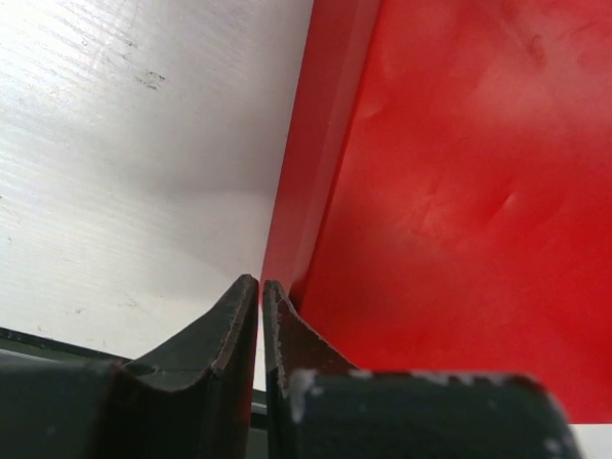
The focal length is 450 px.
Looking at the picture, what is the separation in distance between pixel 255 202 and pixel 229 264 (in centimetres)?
3.5

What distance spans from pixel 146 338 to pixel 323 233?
143 millimetres

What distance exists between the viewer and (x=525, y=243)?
0.131 metres

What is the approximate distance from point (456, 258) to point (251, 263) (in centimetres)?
10.1

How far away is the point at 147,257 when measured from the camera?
0.622ft

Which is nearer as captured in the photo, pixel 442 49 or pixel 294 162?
pixel 442 49

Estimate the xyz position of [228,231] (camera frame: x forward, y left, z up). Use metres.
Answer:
(0.192, 0.034, -0.001)

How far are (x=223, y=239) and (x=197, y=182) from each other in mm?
30

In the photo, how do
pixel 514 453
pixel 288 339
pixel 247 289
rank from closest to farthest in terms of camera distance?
pixel 514 453
pixel 288 339
pixel 247 289

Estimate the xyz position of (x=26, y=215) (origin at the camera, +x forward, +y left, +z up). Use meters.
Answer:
(0.166, 0.110, 0.005)

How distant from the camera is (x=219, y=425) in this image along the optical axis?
76 mm

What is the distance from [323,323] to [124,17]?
11.4cm

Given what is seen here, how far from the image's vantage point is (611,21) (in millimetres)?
99

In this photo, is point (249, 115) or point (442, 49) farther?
point (249, 115)

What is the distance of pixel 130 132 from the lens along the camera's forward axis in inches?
6.18

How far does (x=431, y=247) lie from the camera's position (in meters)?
0.126

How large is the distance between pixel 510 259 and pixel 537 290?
19mm

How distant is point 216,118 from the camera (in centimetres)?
16.1

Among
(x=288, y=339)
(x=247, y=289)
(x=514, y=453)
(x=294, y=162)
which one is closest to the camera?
(x=514, y=453)

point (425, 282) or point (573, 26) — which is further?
point (425, 282)

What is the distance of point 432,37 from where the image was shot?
0.094 m

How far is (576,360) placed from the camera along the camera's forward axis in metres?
0.171

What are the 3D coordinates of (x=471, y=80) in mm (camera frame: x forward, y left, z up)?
(101, -36, 33)
